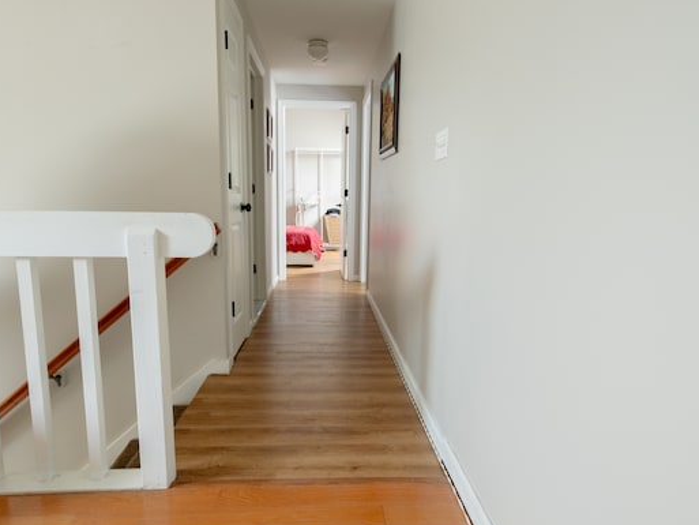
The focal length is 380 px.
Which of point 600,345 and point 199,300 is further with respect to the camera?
point 199,300

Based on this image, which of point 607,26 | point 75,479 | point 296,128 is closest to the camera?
point 607,26

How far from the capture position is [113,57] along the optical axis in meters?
1.77

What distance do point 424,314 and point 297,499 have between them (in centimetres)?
93

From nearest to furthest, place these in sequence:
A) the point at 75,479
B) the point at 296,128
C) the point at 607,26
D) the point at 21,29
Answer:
1. the point at 607,26
2. the point at 75,479
3. the point at 21,29
4. the point at 296,128

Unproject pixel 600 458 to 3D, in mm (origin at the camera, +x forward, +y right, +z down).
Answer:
(693, 423, 333)

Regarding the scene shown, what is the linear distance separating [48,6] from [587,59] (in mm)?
2322

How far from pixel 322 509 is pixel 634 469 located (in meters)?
0.85

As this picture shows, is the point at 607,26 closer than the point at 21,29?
Yes

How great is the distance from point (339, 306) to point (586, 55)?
3042 mm

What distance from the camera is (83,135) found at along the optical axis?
1.79m

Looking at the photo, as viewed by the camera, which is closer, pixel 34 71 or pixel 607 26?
pixel 607 26

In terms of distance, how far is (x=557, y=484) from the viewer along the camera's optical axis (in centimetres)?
80

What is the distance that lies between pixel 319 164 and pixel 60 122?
5.72 meters

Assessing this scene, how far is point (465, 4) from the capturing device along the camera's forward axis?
4.21 ft

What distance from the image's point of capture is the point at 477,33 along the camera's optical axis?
1184 millimetres

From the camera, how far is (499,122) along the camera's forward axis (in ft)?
3.42

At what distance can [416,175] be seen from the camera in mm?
1933

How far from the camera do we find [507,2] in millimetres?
990

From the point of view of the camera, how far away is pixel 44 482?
3.60 ft

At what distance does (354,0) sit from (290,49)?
0.99 meters

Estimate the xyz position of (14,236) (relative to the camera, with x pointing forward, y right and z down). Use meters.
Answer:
(0.96, -0.93, -0.07)

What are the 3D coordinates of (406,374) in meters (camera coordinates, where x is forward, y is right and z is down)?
(2.11, 0.30, 0.60)
